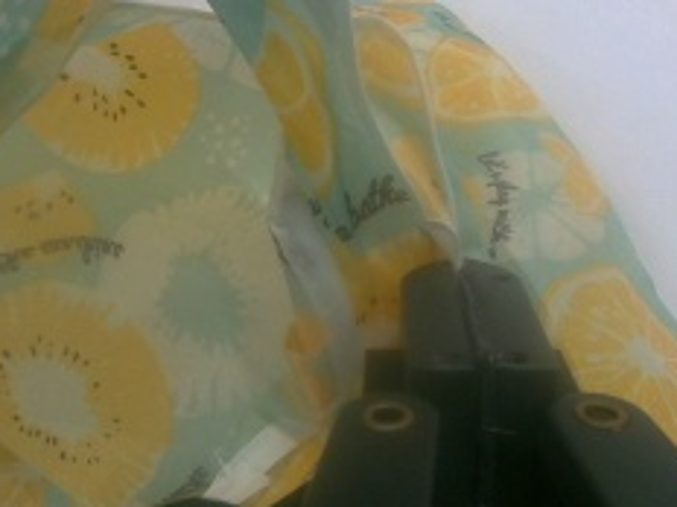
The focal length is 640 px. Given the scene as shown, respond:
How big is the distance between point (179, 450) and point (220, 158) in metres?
0.074

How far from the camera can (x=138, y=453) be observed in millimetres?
145

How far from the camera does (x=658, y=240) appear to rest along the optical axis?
0.191 m

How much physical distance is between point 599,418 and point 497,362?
0.047 feet

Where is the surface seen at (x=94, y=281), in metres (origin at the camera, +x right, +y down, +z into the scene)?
(-0.061, 0.007, 0.166)

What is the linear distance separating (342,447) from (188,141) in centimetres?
12.5

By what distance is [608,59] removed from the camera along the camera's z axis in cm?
24.7

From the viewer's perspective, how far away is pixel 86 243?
0.170m

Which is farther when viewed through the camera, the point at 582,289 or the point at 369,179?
the point at 582,289

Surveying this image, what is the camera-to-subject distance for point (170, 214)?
0.172 metres

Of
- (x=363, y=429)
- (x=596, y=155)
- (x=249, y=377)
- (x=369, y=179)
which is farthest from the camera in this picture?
(x=596, y=155)

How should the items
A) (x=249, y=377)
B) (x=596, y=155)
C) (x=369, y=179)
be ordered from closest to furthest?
(x=369, y=179)
(x=249, y=377)
(x=596, y=155)

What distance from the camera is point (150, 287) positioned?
0.166 m

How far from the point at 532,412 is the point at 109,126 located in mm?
140

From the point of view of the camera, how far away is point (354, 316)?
118 mm

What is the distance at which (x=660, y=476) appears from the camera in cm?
5.7

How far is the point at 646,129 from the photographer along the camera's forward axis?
0.724 ft

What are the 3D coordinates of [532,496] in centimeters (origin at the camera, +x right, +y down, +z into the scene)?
(2.3, 2.9, 7.4)

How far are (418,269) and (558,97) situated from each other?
0.154 m

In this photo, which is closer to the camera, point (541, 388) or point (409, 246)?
point (541, 388)

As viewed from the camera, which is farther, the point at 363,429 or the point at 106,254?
the point at 106,254

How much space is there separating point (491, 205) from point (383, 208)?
7.0cm

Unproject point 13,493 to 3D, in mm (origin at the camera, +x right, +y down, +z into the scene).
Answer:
(-72, 54, 145)
